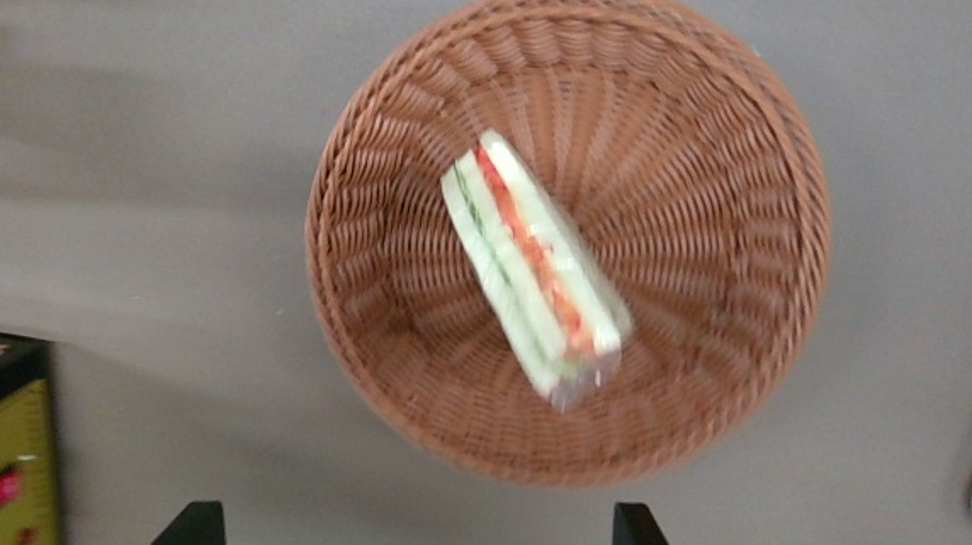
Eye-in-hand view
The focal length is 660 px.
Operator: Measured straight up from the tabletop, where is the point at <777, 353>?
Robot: 5.8 cm
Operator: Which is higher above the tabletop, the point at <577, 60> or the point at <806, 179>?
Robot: The point at <806, 179>
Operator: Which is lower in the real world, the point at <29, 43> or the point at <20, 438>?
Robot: The point at <29, 43>
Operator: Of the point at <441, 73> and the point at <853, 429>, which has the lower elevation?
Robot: The point at <853, 429>
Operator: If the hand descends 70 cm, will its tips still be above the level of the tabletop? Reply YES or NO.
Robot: NO
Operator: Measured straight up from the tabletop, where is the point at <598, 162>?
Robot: 1.9 cm
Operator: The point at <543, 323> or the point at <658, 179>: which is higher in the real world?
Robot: The point at <543, 323>
